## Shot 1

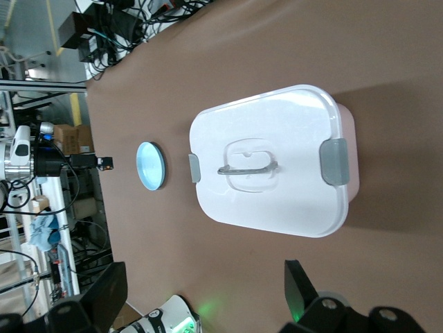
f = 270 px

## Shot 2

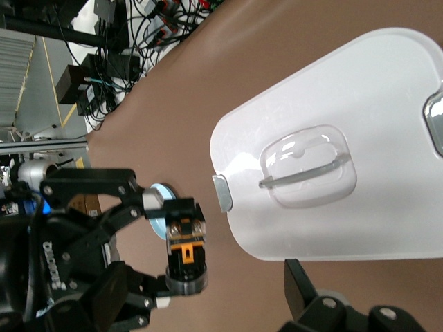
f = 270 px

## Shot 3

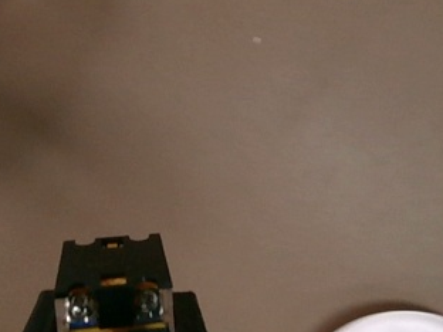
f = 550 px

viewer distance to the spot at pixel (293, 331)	504 millimeters
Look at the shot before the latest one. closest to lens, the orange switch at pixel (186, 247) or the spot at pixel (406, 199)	the orange switch at pixel (186, 247)
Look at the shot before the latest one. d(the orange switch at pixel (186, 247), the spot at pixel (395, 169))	224 millimeters
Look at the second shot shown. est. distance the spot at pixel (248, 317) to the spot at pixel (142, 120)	679 millimeters
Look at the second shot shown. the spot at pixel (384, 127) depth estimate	275 millimeters
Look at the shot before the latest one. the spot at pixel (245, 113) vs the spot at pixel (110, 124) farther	the spot at pixel (110, 124)
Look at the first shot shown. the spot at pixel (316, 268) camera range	593 millimeters
